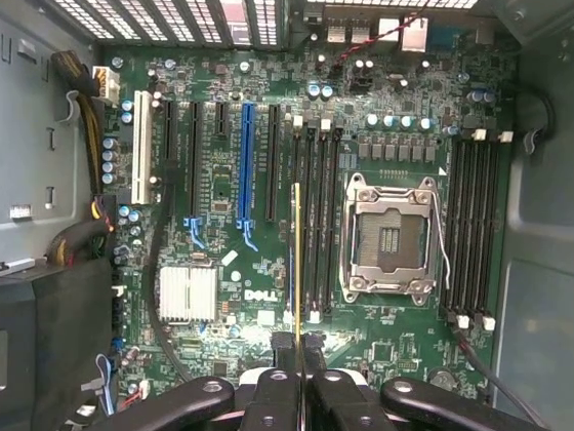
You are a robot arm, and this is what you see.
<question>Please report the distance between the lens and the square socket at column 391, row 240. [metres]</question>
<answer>0.321 m</answer>
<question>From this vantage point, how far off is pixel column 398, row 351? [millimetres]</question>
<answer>329 mm</answer>
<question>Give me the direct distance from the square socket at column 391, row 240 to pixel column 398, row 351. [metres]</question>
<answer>0.092 m</answer>
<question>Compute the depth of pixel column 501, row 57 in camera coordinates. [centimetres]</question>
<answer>31.9 cm</answer>
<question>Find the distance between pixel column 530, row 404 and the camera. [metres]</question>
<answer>0.286 m</answer>
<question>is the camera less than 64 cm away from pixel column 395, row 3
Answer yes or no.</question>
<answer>yes</answer>
